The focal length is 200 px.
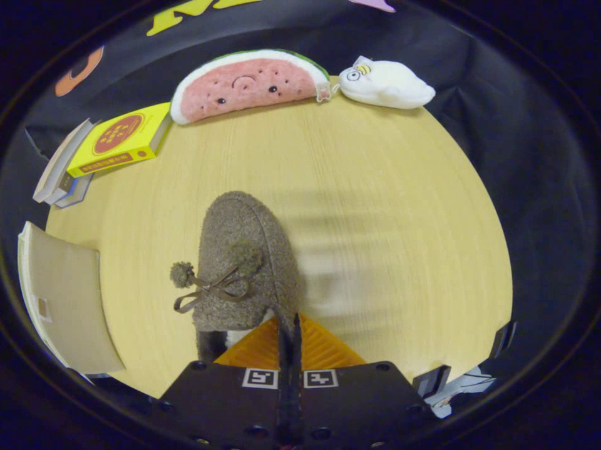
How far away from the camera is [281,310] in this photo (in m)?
0.126

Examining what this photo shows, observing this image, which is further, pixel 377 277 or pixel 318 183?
pixel 318 183

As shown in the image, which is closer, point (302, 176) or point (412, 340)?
point (412, 340)

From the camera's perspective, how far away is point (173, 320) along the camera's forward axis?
17.7cm

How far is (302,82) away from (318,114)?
81mm

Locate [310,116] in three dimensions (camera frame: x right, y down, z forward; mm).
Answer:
(18, -228, 319)

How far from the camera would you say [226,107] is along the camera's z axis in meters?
0.291

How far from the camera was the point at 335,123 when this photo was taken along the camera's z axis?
31.0cm

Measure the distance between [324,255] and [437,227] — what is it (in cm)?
16.4

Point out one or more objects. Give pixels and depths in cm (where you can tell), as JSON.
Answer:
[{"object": "storage box", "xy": [67, 300]}, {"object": "brown fuzzy shoe", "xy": [246, 262]}, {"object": "watermelon plush", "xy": [248, 84], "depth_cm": 24.9}, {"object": "white plush", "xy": [385, 84]}]

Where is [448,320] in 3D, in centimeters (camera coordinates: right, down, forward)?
(19.0, 13.9, 17.3)

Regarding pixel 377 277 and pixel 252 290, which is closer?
pixel 252 290

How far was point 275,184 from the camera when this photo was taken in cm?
25.2

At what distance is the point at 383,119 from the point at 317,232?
1.007ft

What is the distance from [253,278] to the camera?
135 millimetres

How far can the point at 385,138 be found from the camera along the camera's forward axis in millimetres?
298

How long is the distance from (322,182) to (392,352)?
0.839ft

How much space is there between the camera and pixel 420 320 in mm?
178
